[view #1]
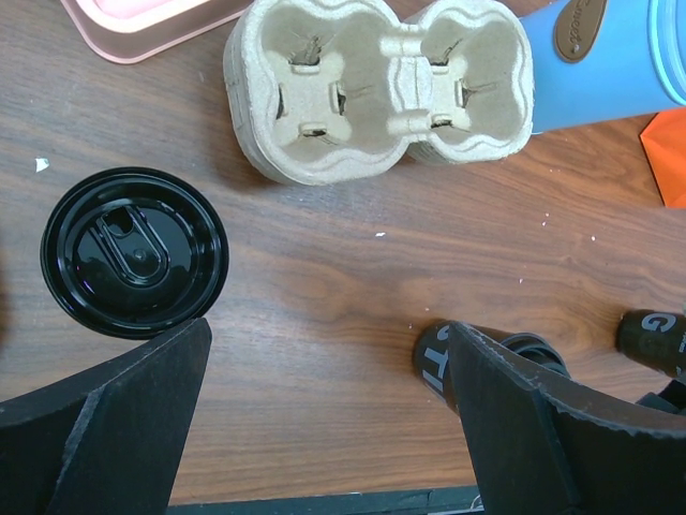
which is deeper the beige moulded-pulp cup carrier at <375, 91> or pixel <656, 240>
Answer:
Farther: pixel <656, 240>
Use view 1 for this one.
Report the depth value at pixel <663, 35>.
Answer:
Estimated at 25.3 centimetres.
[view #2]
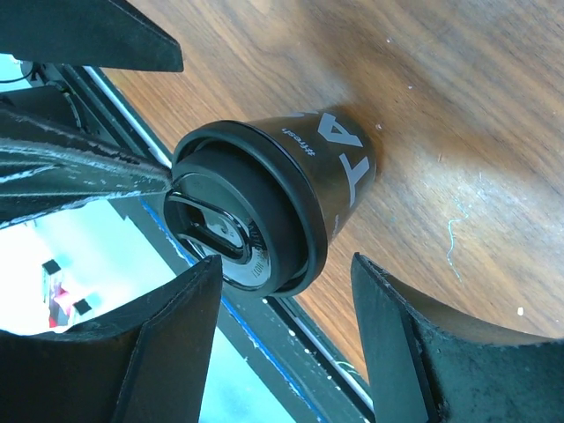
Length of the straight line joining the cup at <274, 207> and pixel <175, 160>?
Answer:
Best guess: 6.0 centimetres.
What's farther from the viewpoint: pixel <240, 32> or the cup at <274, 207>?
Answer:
Pixel <240, 32> is deeper.
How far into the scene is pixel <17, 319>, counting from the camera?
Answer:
Around 95.8 centimetres.
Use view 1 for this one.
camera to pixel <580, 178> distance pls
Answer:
44.5 centimetres, roughly.
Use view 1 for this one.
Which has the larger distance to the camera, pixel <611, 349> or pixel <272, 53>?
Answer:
Farther: pixel <611, 349>
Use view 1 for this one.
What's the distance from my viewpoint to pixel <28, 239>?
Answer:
I'd estimate 24.3 centimetres.
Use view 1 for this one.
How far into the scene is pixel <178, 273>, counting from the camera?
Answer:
Its depth is about 23.5 centimetres.
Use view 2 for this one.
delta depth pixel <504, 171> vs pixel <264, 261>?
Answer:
3.4 centimetres farther.
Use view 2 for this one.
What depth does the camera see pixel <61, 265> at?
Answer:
Close to 73.1 centimetres.
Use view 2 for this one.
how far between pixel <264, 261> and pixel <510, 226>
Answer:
About 13.8 centimetres, straight-line.
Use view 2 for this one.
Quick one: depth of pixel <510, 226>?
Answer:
About 18.7 centimetres.
